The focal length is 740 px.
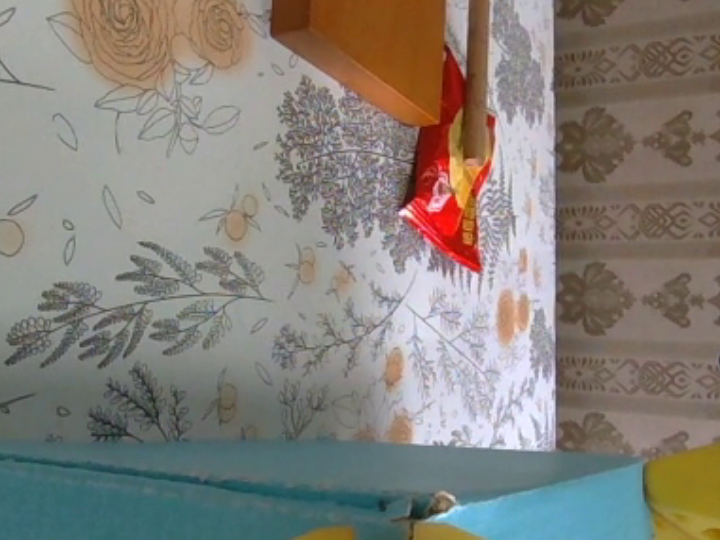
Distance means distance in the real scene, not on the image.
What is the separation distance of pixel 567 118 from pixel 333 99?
0.422 m

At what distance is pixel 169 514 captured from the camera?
0.108 metres

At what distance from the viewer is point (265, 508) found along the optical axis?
10.1 cm

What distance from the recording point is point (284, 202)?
0.288m

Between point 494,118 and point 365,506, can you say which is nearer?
point 365,506

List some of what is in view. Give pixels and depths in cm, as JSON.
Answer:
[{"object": "red packet", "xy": [448, 189], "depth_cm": 39.2}]

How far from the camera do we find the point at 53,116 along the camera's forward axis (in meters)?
0.196

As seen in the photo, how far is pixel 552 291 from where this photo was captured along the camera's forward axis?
62.9cm

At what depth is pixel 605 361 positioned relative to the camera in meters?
0.667

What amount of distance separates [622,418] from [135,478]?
2.027ft

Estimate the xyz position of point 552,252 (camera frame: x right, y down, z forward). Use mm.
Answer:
(165, -15, 629)

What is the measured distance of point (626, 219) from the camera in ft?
2.158

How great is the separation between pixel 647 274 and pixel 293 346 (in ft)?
1.489

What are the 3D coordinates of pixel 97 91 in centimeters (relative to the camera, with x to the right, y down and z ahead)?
(-7.4, -5.0, 20.9)

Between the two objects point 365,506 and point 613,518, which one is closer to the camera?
point 365,506

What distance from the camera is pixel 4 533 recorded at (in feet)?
0.408

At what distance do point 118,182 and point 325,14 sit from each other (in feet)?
0.370
